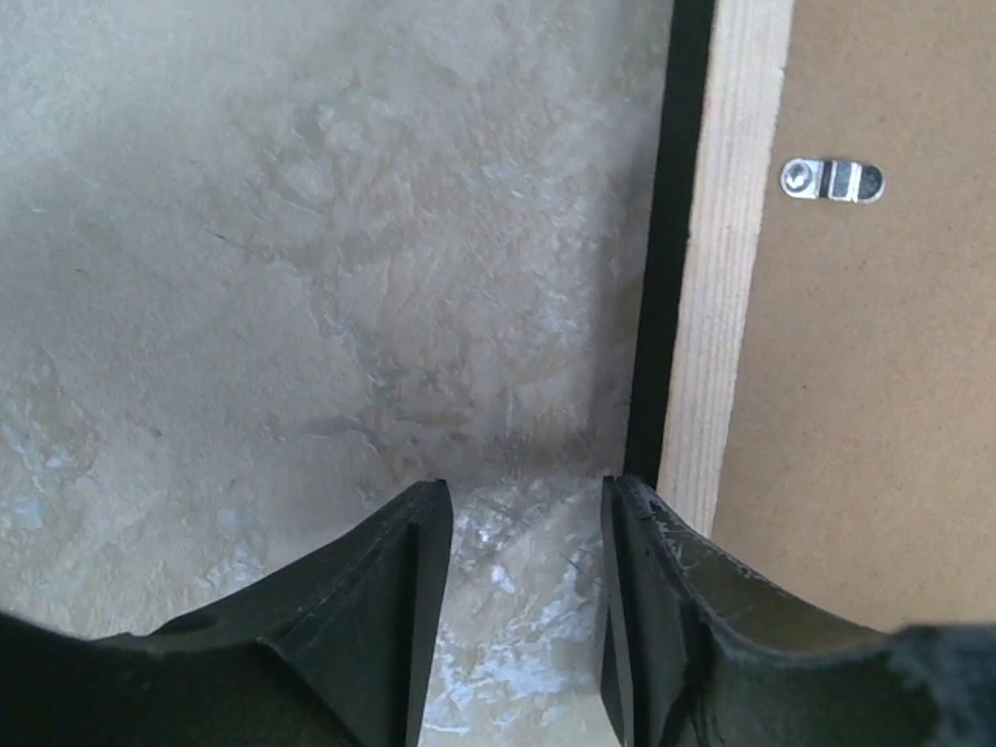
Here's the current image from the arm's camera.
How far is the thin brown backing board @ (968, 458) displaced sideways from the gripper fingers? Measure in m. right by 0.122 m
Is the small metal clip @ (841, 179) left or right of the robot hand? right
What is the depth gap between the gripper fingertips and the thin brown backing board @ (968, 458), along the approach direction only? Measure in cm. approximately 2.8 cm
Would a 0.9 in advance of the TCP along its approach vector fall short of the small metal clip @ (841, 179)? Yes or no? yes
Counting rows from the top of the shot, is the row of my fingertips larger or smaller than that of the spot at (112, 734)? smaller
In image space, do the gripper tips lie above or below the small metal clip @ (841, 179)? below
